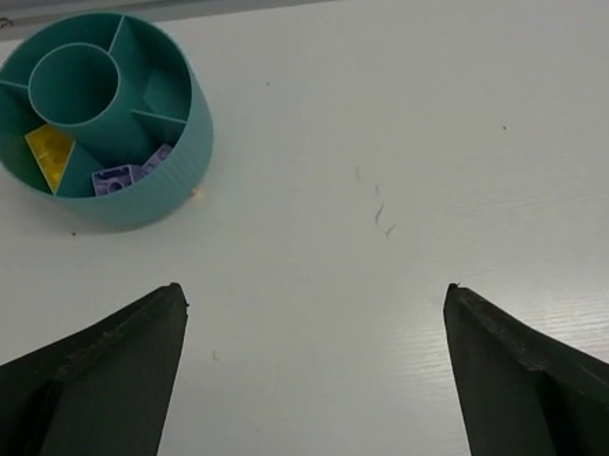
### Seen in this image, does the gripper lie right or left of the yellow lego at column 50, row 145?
right

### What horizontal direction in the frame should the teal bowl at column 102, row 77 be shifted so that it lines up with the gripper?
right

